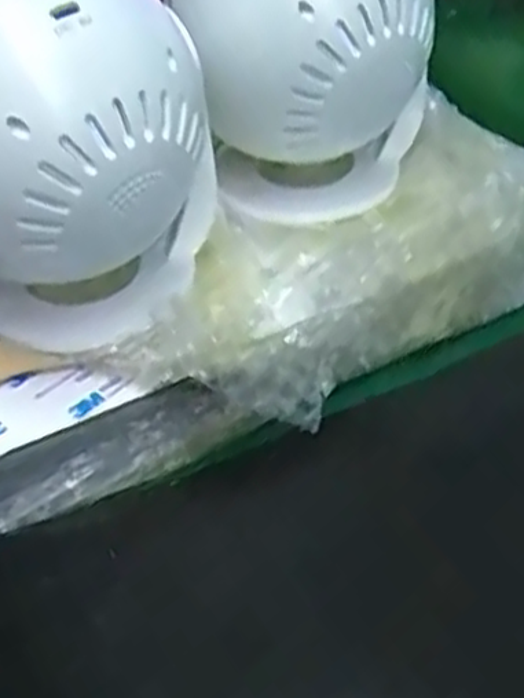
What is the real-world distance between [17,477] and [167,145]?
122mm

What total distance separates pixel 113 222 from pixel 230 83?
95mm

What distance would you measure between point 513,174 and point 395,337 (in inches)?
3.30

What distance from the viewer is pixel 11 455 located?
0.972 feet

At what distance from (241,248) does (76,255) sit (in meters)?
0.090

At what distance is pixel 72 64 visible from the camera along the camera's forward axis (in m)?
0.255

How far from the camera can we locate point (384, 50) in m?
0.332

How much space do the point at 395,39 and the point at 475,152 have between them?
0.262 feet

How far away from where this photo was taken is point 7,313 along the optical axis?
338 mm

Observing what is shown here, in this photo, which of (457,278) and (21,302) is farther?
(457,278)

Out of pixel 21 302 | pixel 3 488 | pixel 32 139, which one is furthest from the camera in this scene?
pixel 21 302

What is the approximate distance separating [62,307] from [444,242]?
154 mm

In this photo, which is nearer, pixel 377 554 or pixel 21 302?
pixel 21 302

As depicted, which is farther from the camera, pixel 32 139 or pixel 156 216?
pixel 156 216

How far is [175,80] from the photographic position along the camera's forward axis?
28.0 cm

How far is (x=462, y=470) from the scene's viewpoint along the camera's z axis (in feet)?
1.231

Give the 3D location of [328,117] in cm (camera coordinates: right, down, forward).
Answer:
(2.5, -8.8, 33.8)

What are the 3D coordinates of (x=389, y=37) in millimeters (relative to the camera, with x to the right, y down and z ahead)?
(47, -114, 329)

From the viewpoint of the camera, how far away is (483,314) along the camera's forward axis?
15.43 inches

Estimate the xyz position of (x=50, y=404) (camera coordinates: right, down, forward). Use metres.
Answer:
(-0.074, 0.019, 0.311)

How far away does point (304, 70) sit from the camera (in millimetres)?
327

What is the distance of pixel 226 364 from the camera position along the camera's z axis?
29.0 centimetres

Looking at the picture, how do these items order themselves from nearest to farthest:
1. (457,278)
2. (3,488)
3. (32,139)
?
(32,139) < (3,488) < (457,278)
